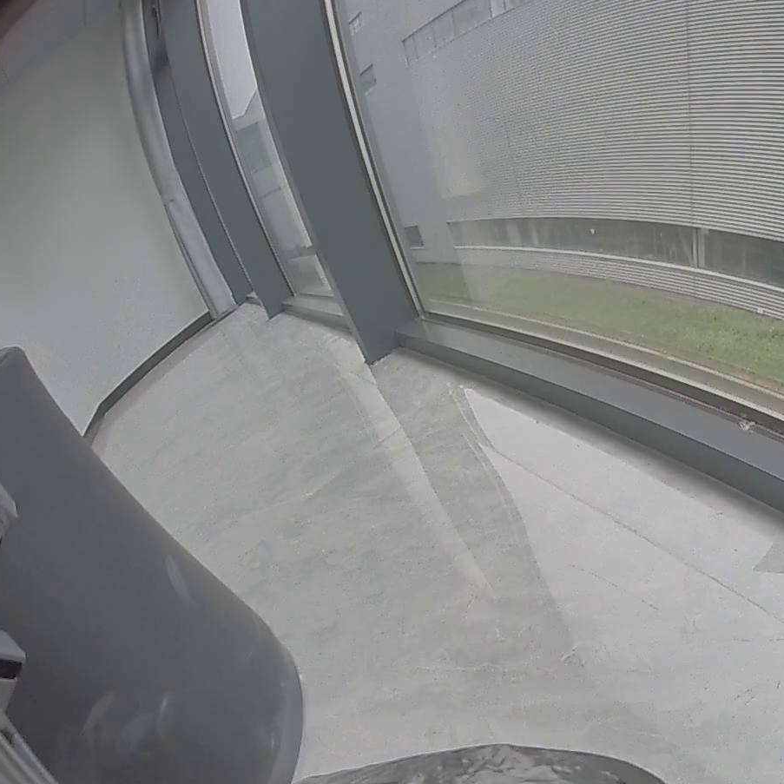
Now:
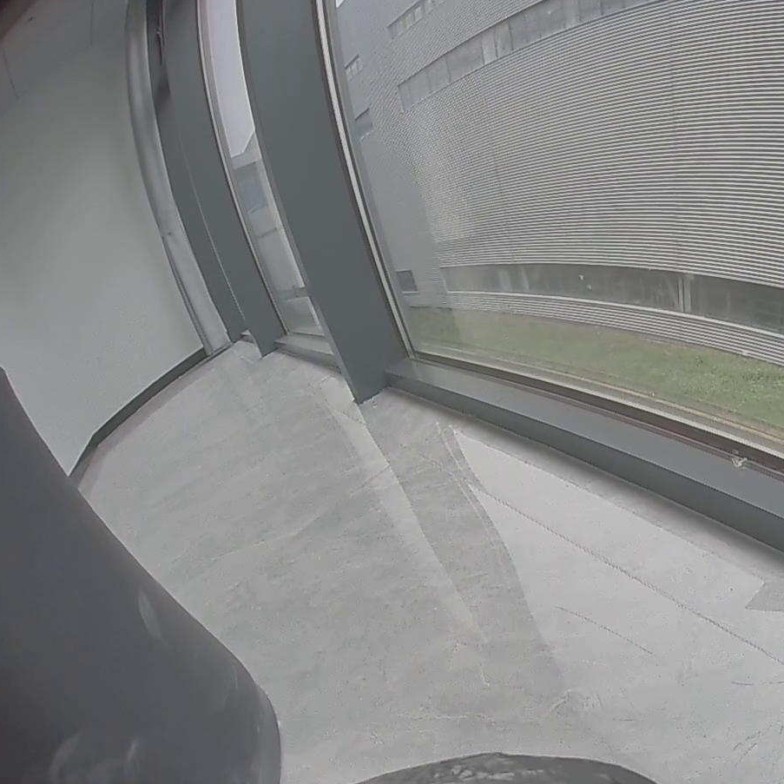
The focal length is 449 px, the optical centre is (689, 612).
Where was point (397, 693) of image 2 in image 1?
[415, 646]
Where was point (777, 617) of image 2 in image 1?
[779, 578]
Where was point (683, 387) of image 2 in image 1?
[693, 351]
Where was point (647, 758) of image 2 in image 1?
[651, 707]
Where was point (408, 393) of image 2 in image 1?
[418, 353]
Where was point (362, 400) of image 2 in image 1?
[373, 361]
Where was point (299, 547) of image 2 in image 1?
[315, 508]
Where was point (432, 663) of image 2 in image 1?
[449, 618]
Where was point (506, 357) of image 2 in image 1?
[517, 318]
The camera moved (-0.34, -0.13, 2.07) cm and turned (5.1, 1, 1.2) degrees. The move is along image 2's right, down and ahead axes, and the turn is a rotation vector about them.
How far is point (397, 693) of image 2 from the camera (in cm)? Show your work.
In image 1: (415, 646)
Lens distortion: too large to triangulate
Depth ~ 39.6 cm
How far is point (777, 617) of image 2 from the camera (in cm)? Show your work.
In image 1: (779, 578)
Lens distortion: small
Corrected for the turn = (779, 578) rotated by (-5.1, -1, -1.2) degrees = (770, 616)
Shift in x = 770 - 777 = -7 px, too small to triangulate
Depth ~ 43.9 cm
